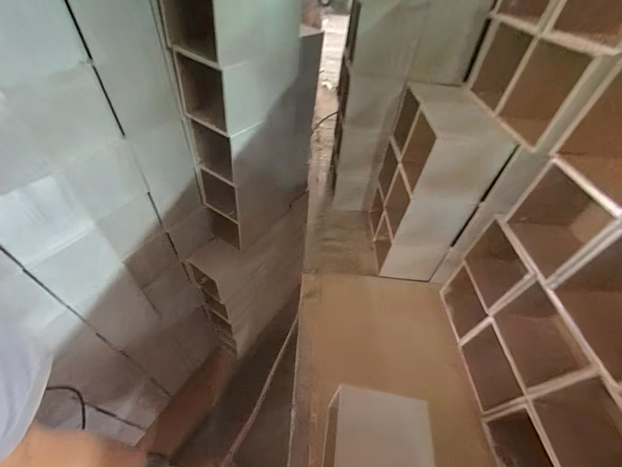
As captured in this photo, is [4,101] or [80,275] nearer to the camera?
[4,101]

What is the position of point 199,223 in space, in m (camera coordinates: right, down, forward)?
(-0.275, -0.025, 0.699)

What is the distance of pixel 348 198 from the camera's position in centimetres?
76.6

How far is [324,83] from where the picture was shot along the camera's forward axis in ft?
4.858

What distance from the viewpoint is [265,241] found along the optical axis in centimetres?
86.8

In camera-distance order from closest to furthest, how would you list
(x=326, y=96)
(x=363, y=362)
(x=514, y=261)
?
1. (x=514, y=261)
2. (x=363, y=362)
3. (x=326, y=96)

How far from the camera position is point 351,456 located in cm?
32.0

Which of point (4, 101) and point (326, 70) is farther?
point (326, 70)

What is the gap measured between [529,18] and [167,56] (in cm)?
59.5

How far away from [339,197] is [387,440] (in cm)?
56.2

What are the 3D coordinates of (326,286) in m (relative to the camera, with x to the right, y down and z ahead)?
(0.033, 0.111, 0.592)

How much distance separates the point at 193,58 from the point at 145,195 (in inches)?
10.50

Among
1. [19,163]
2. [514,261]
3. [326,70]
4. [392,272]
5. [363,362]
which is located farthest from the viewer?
[326,70]

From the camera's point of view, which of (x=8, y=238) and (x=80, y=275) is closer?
(x=8, y=238)

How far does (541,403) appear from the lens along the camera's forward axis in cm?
37.7

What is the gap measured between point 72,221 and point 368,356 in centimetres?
56.1

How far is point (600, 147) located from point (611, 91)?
75 millimetres

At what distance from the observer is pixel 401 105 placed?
0.574m

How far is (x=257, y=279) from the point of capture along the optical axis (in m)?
0.890

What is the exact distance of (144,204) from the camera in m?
0.560

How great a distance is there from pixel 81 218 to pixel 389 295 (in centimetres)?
56.6

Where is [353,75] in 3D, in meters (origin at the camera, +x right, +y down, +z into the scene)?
(0.082, -0.307, 0.548)

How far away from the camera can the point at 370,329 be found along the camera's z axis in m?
0.564
